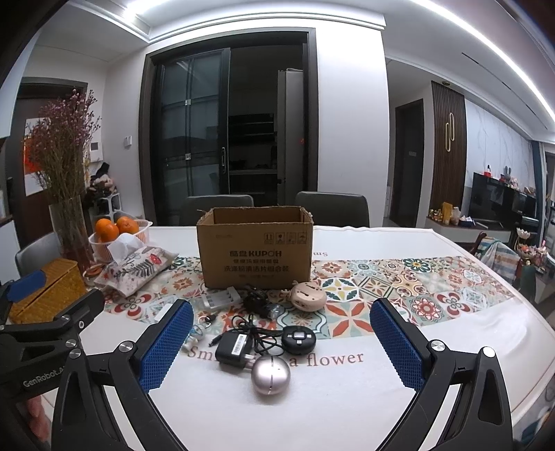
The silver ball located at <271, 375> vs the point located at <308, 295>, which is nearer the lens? silver ball
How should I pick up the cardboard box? Grip opposite sides and lift gently.
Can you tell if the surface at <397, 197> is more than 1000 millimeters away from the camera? Yes
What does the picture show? A gripper's open jaws face a white table with a floral runner, a cardboard box, small gadgets with cables and a basket of oranges, in a home interior.
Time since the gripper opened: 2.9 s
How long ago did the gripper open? 2.9 s
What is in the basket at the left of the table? Oranges
